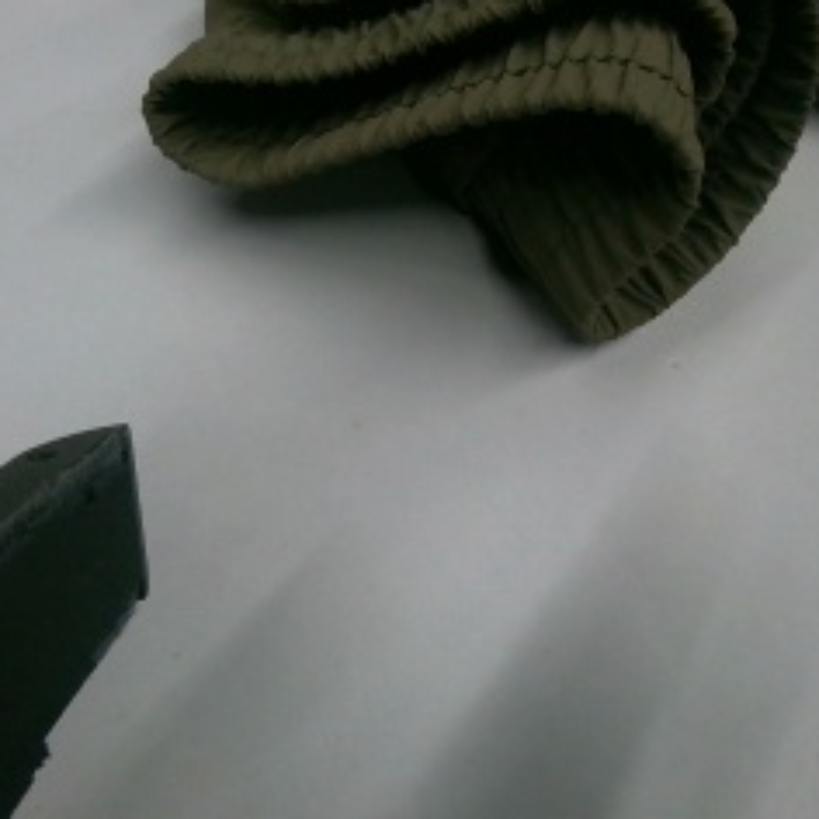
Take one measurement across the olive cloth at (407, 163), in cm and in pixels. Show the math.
Physical size: about 12.4 cm
Edge pixels: (175, 163), (786, 163)
Size in the image = 786 - 175 = 611 px
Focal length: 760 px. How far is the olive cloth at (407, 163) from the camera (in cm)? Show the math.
Depth = focal length * physical size / size in the image = 760 * 12.4 / 611 = 15.4 cm
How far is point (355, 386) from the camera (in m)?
0.154
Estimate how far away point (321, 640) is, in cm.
12.4
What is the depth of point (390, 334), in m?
0.163
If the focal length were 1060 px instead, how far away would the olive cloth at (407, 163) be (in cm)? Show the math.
Depth = focal length * physical size / size in the image = 1060 * 12.4 / 611 = 21.5 cm
